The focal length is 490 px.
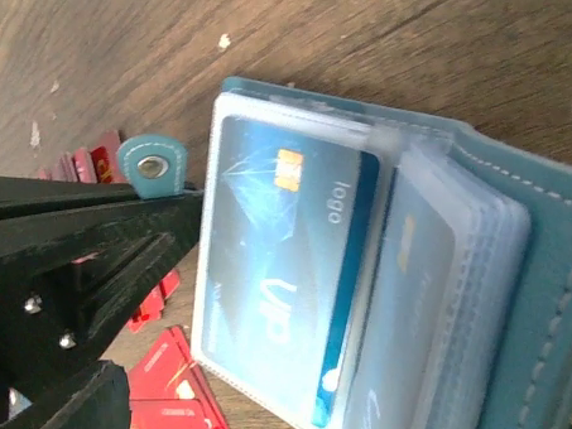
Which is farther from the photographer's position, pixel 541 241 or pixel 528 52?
pixel 528 52

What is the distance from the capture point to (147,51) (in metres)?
0.203

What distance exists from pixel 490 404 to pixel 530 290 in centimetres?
1.7

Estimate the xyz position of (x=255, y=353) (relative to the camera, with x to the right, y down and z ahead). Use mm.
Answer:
(-10, 45, 158)

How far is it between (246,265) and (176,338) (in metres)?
0.081

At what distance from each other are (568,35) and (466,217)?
0.062 meters

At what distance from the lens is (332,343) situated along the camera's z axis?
138mm

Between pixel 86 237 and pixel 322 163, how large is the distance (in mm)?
77

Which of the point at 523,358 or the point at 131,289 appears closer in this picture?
the point at 523,358

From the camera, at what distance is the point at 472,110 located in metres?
0.117

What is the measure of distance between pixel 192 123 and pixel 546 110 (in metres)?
0.124

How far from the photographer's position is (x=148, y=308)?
225 millimetres

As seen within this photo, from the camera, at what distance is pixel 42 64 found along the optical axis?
273 mm

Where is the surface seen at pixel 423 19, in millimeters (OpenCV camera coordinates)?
(34, -48, 122)

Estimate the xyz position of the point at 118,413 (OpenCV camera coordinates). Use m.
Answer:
(-0.032, 0.038, 0.094)

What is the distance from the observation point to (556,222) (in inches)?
2.43

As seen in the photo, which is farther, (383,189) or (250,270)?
(250,270)

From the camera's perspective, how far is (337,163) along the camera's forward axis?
0.127 meters

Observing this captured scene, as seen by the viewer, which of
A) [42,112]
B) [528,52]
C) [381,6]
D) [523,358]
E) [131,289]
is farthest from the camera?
[42,112]

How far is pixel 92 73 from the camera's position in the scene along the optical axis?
0.236 metres

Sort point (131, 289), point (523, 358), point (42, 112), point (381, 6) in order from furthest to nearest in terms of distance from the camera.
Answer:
point (42, 112) > point (131, 289) > point (381, 6) > point (523, 358)

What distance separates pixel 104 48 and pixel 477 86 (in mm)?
177

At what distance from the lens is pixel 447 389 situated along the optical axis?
0.225ft
